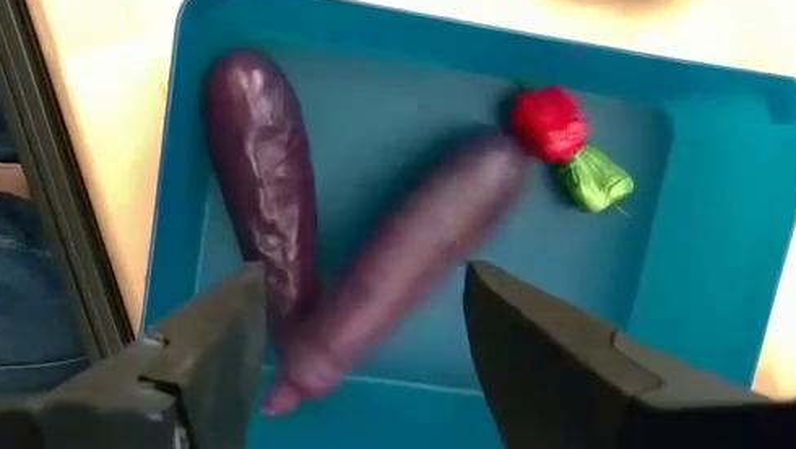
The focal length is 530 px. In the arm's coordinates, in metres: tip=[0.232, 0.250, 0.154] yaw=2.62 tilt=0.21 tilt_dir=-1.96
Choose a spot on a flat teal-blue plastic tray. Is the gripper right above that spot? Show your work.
Flat teal-blue plastic tray: at (717, 308)
Spot straight below the gripper: (356, 185)
Error right in the picture ≈ 0.166 m
Error up in the picture ≈ -0.052 m
Picture right, in the arm's axes = (cos(yaw), sin(yaw)) = (cos(2.62), sin(2.62)) = (-0.867, 0.498)
Picture up, in the arm's axes = (-sin(yaw), cos(yaw)) = (-0.498, -0.867)
Move = error right · picture right + error up · picture up = 0.166 · (-0.867, 0.498) + (-0.052) · (-0.498, -0.867) = (-0.118, 0.128) m
New position = tip + move = (0.232, 0.250) + (-0.118, 0.128) = (0.114, 0.378) m
Distance to move = √((-0.118)² + 0.128²) = 0.174 m
Lined up (within 0.02 m)? 0.174 ≥ 0.02, so no
